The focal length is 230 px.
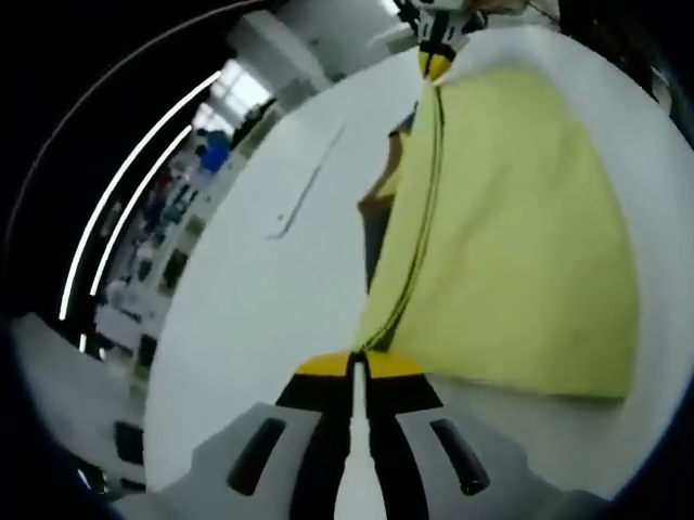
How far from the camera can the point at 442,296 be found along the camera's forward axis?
12.0 centimetres

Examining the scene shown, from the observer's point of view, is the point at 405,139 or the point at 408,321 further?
the point at 405,139

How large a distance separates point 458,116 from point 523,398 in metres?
0.251

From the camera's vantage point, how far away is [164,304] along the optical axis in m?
1.381

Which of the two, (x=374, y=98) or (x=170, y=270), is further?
(x=170, y=270)

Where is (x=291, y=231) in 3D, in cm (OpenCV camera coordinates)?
(-8.3, -3.0, 28.7)

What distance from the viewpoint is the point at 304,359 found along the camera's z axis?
17.1 cm

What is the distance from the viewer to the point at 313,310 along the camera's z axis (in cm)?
19.3

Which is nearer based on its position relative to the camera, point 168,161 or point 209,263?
point 209,263

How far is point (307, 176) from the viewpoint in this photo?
34.8 centimetres

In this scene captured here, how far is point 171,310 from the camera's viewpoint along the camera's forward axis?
0.540 metres

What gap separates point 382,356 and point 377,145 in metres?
0.255

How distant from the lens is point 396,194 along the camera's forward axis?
0.193m

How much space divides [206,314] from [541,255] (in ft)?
1.485

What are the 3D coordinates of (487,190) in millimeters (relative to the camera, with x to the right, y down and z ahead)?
(90, -44, 136)

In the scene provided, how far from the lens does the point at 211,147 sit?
1870 mm

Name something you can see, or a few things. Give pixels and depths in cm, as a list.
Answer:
- white table (271, 282): 25.5 cm
- yellow garment (521, 238): 10.8 cm

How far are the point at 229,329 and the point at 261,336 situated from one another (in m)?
0.086
